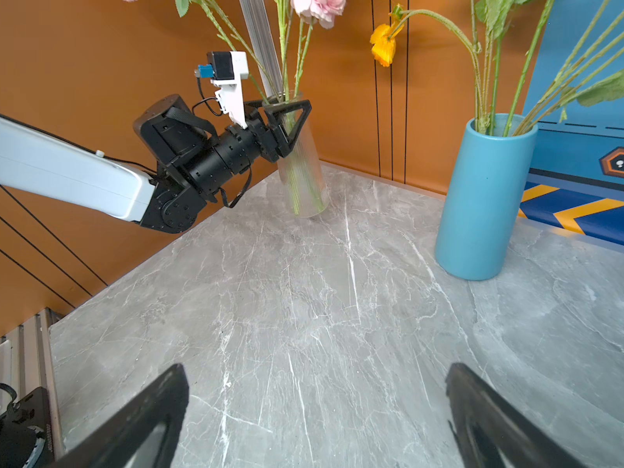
For pixel (210, 380) and pixel (396, 121), whose distance to the camera is larger?

pixel (396, 121)

Estimate how far from the lens pixel (133, 86) is.

56.2cm

From where this photo was taken, how far away is pixel (585, 230)?

44.4cm

closer to camera: pixel (361, 65) or pixel (210, 128)?

pixel (210, 128)

Depth to pixel (385, 419), please.

31.1cm

